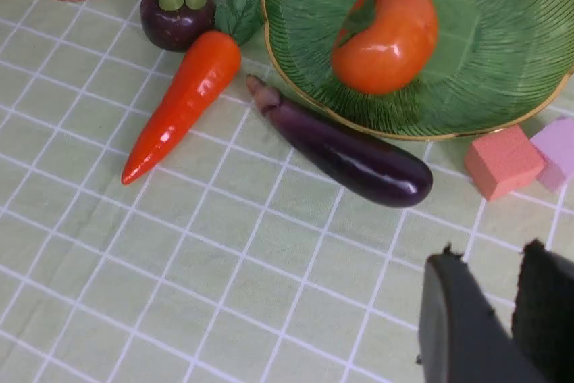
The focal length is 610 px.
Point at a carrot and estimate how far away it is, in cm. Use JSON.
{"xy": [208, 67], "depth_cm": 47.6}
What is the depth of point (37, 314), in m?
0.447
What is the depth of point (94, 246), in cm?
46.5
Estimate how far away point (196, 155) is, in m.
0.488
